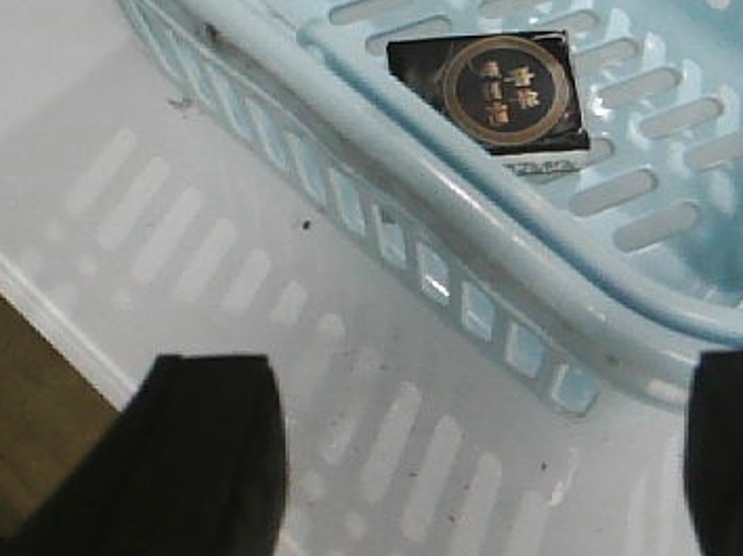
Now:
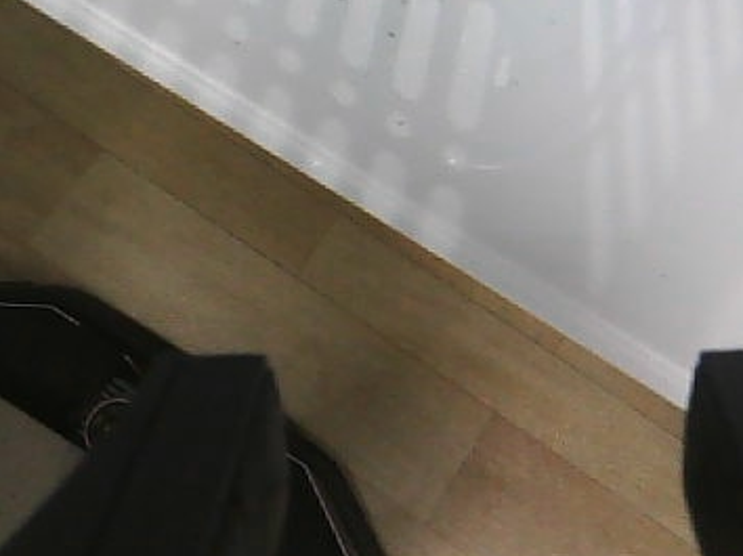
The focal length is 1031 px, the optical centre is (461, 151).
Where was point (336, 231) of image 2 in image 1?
hidden
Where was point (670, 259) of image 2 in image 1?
out of view
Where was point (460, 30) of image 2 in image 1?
[514, 521]
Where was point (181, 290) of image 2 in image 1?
out of view
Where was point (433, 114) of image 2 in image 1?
out of view
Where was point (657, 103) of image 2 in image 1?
out of view
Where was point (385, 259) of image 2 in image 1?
out of view
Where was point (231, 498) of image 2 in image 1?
on the gripper
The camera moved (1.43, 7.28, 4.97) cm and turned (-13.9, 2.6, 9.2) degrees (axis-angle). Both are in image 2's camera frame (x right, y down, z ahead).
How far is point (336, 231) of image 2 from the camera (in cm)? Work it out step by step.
In image 1: hidden, so can't triangulate
Depth ≈ 110.5 cm
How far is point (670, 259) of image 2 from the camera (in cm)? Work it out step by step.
In image 1: out of view, so can't triangulate
Depth ≈ 31.1 cm
